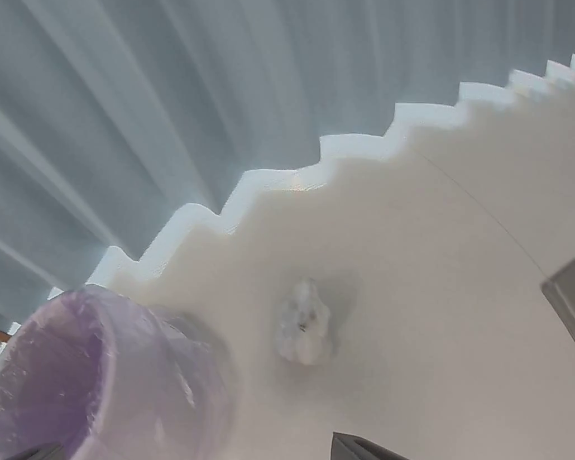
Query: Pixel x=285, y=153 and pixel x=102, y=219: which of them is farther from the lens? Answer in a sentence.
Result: Of the two, pixel x=285, y=153 and pixel x=102, y=219, the farther is pixel x=285, y=153.
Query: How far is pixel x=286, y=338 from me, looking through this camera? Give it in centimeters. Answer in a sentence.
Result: Pixel x=286, y=338 appears at a camera distance of 39.0 cm.
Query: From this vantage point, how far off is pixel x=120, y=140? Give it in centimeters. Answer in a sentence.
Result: The estimated depth of pixel x=120, y=140 from the camera is 49.7 cm.
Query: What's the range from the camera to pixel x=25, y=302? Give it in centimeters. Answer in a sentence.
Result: Pixel x=25, y=302 appears at a camera distance of 51.7 cm.
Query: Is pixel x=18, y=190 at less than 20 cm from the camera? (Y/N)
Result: N
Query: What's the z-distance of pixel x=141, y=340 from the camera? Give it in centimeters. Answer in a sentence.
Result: Along the camera's viewing axis, pixel x=141, y=340 is 24.1 cm out.
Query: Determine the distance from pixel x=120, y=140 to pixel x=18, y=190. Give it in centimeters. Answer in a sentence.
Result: Measured in 3D, the distance from pixel x=120, y=140 to pixel x=18, y=190 is 23.3 cm.
